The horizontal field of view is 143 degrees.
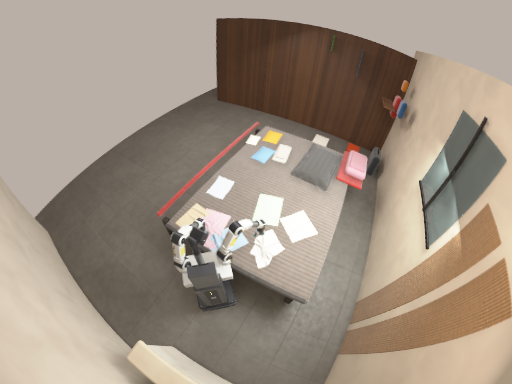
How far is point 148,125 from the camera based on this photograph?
462.8 cm

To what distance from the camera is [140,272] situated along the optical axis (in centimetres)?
222.4

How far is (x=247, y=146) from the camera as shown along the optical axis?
10.755 ft

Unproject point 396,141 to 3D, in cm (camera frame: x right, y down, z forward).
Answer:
(264.2, -95.0, 314.6)

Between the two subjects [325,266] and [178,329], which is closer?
[178,329]

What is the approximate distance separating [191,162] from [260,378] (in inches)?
139.96

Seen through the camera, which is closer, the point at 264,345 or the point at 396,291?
the point at 396,291

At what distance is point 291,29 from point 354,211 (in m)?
3.963

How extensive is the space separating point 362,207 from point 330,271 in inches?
54.86

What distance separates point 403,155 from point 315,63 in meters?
2.723

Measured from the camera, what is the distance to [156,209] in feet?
9.580

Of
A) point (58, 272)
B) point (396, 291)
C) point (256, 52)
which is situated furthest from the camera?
point (256, 52)

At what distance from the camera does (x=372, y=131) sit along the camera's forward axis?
4.105m

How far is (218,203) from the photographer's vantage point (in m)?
2.454

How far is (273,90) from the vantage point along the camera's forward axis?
4.701 meters

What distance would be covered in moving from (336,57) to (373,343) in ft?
15.565

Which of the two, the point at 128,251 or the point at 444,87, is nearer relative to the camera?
the point at 444,87

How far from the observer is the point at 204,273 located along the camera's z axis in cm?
121.6

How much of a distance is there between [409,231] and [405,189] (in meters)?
0.738

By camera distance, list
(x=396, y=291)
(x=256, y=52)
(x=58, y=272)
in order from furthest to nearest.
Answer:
1. (x=256, y=52)
2. (x=58, y=272)
3. (x=396, y=291)

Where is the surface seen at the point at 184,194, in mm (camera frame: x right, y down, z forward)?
(-1151, 40, 3163)

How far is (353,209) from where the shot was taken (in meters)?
3.164

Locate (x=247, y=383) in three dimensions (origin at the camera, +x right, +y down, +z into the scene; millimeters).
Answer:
(-89, 1999, 1475)
